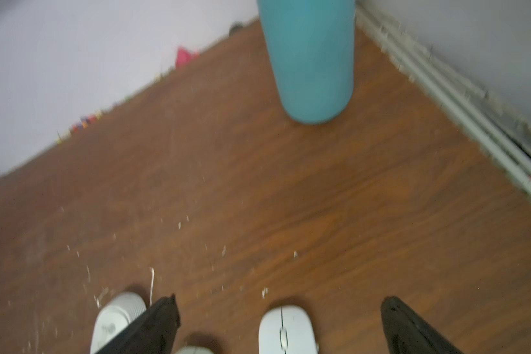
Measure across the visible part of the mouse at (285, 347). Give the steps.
True size ≈ 5.7 cm
Edges: (258, 350), (316, 345)
Size in pixels = √((316 - 258)² + (350 - 345)²) = 58 px
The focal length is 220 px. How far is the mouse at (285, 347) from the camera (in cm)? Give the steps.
Distance = focal length × true size / size in pixels = 220 × 5.7 / 58 = 21.6 cm
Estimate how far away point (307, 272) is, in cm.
24.4
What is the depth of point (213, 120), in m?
0.357
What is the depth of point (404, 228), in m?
0.234
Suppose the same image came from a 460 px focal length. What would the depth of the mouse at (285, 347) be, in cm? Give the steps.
Distance = focal length × true size / size in pixels = 460 × 5.7 / 58 = 45.2 cm
